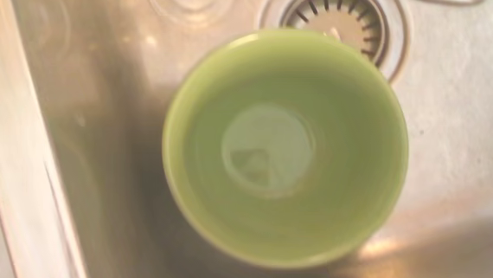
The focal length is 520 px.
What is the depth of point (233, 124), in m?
0.40
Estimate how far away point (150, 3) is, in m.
0.41
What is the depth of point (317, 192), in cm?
39.3
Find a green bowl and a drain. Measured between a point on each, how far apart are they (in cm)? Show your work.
Green bowl: pixel (286, 146), depth: about 40.7 cm
Drain: pixel (336, 16), depth: about 41.7 cm
Gap across the image: about 11.1 cm
Depth gap = 41.7 - 40.7 = 1.0 cm
Straight-line distance = sqrt(gap across the image^2 + depth gap^2) = sqrt(11.1^2 + 1.0^2) = 11.1 cm
